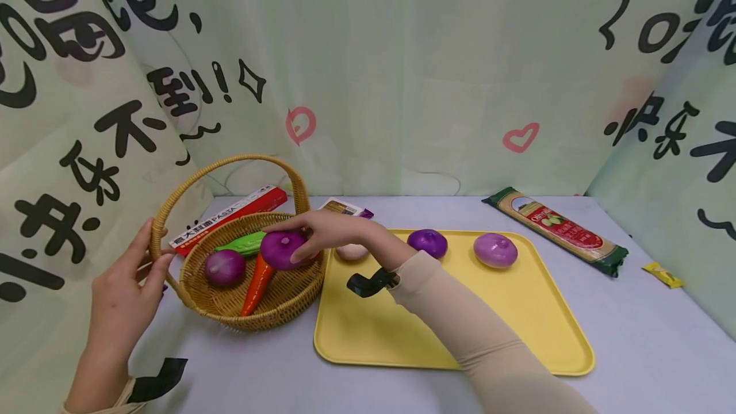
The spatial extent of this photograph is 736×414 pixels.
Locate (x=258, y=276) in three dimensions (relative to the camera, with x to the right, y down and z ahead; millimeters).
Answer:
(-184, 144, 517)

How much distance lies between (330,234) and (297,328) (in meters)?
0.221

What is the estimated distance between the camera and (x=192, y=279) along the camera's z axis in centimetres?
49.8

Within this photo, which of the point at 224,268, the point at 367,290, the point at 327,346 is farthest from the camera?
the point at 224,268

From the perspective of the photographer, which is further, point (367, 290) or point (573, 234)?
point (573, 234)

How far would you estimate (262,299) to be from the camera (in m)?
0.513

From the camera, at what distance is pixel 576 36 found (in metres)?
0.508

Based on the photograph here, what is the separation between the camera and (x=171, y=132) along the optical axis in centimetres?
58.0

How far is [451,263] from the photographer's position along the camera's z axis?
58.0cm

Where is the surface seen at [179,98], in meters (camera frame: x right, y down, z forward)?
(-0.381, -0.256, 0.596)

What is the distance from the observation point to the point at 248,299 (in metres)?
0.492

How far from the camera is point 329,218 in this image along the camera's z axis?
0.380 m

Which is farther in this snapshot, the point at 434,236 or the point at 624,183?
the point at 624,183

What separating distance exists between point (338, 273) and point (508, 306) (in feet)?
1.036

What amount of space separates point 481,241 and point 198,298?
20.91 inches

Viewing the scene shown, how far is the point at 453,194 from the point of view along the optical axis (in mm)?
744

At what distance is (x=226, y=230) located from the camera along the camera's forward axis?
22.63 inches

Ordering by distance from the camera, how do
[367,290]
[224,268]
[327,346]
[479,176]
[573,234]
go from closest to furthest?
[367,290], [327,346], [224,268], [573,234], [479,176]

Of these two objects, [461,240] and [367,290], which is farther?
[461,240]

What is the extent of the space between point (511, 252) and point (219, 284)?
0.552 meters

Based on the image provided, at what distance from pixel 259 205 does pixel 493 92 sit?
58.7 centimetres

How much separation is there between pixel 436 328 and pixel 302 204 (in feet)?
1.066

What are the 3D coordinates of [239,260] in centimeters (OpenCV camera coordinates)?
(-21.9, 11.0, 51.6)
